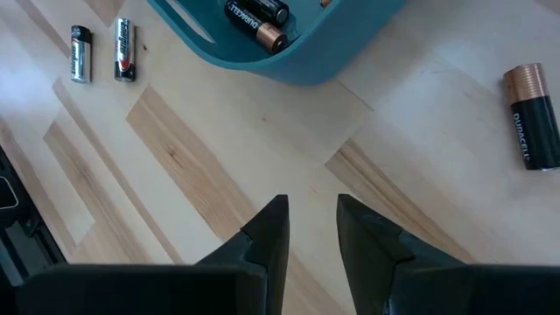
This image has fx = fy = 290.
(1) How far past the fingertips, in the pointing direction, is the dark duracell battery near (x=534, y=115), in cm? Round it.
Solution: 3 centimetres
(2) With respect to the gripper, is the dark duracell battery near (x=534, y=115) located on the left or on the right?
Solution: Right
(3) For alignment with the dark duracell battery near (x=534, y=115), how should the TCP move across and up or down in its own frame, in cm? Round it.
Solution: 10 centimetres right, 3 centimetres up
